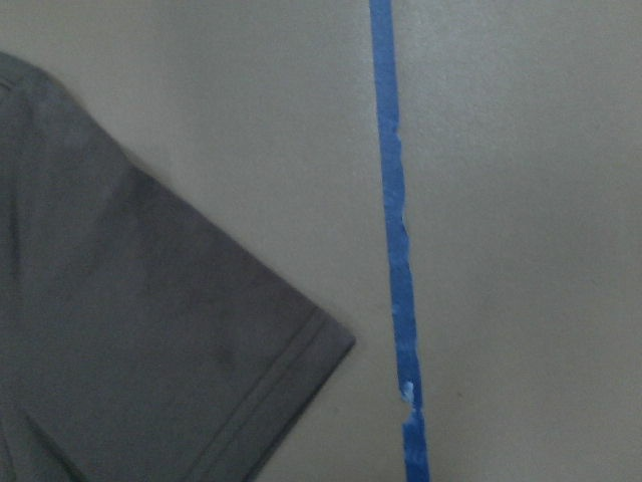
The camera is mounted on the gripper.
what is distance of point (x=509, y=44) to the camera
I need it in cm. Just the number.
21
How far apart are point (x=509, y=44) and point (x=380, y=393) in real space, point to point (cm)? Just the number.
17
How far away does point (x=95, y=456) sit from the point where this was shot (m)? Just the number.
0.22
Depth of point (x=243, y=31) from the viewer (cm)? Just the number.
23
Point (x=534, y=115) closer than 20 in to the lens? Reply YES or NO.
YES
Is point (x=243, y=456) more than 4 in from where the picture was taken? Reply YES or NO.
YES
